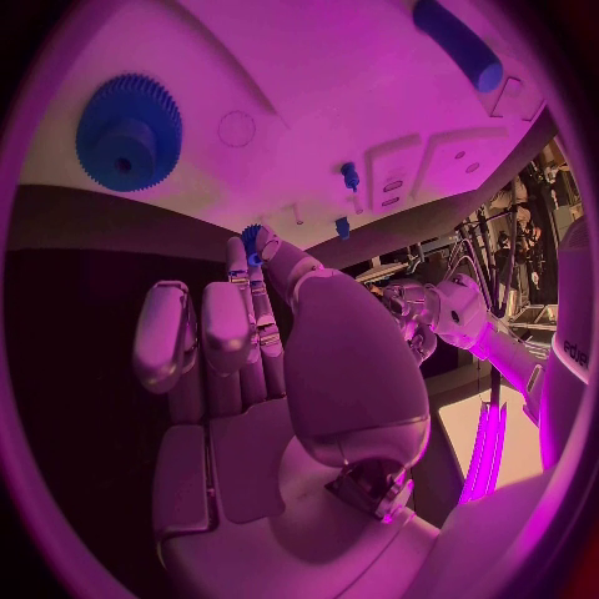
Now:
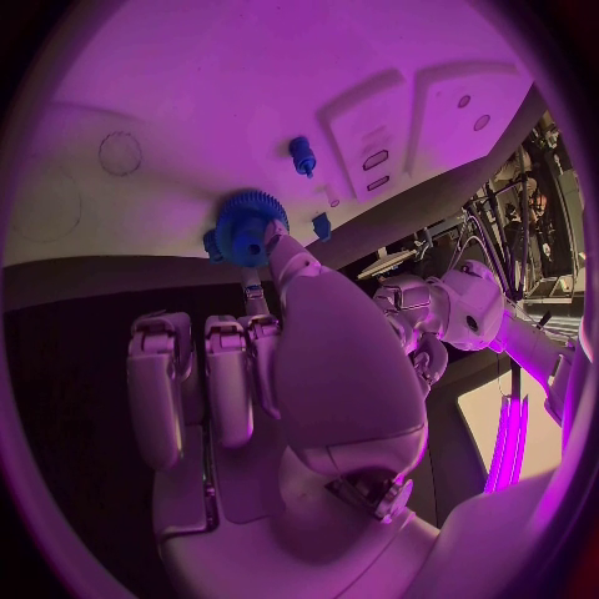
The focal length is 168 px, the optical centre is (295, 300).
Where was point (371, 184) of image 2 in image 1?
[385, 201]
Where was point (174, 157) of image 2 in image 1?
[272, 151]
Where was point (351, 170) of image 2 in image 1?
[375, 190]
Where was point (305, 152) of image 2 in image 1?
[353, 174]
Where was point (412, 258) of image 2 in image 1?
[404, 271]
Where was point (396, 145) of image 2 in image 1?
[408, 178]
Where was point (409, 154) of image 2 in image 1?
[416, 184]
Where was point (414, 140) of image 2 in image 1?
[421, 176]
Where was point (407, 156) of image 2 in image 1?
[414, 186]
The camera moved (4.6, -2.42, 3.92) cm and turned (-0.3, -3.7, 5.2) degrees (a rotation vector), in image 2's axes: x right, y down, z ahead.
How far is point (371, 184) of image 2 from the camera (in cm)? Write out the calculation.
In image 1: (385, 201)
Lens distortion: too large to triangulate
Estimated depth ~ 14.0 cm
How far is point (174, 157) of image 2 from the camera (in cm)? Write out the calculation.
In image 1: (272, 151)
Lens distortion: too large to triangulate
Estimated depth ~ 6.1 cm
